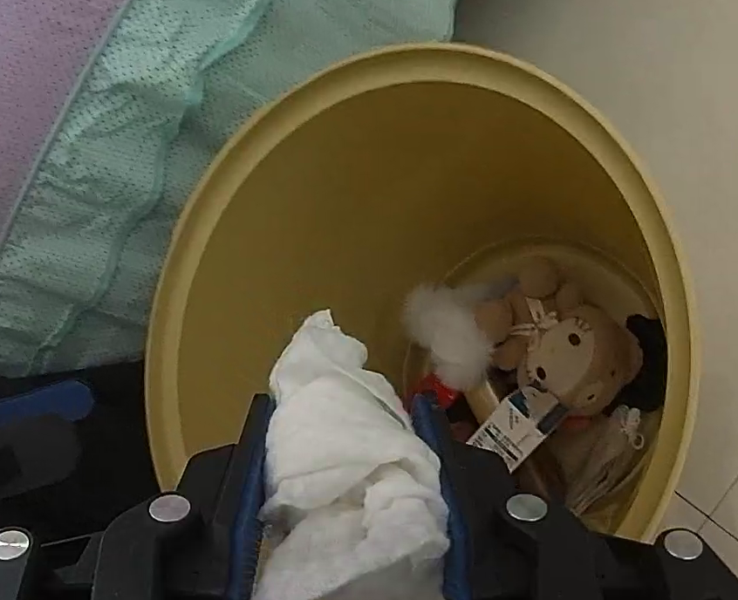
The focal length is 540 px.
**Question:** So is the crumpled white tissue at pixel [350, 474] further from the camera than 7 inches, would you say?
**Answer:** No

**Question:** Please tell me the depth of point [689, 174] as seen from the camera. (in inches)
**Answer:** Around 14.8 inches

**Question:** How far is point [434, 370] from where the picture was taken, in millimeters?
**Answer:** Around 447 millimeters

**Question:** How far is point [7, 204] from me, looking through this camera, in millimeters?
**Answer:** Around 267 millimeters

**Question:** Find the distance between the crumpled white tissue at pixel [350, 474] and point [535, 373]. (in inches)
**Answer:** Around 12.9 inches

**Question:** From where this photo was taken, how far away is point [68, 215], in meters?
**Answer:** Around 0.304 meters

